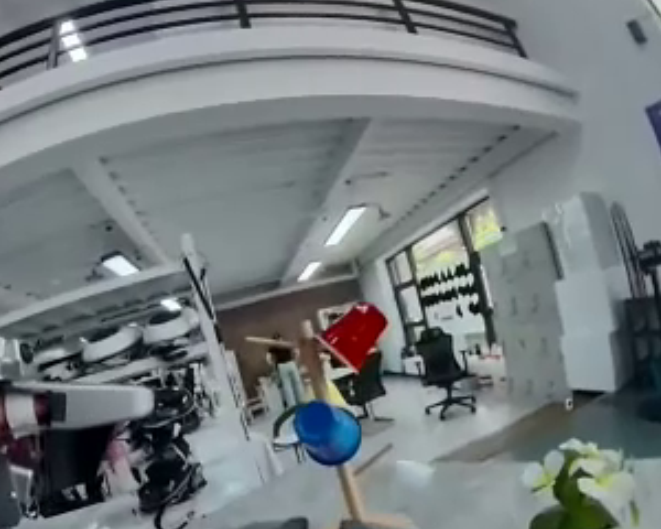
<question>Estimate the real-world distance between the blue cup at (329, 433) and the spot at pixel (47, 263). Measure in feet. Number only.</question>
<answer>13.5</answer>
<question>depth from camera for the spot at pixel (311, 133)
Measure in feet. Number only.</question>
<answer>9.1</answer>
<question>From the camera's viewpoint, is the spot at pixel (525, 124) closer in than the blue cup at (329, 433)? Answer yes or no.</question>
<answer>No.</answer>
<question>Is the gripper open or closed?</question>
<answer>It can't be clearly told from this view.</answer>
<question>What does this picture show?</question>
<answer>A workshop-like room with a red cup and a blue cup hanging on a wooden stand in front, white flowers at the lower right, and shelves, office chairs and cabinets behind.</answer>
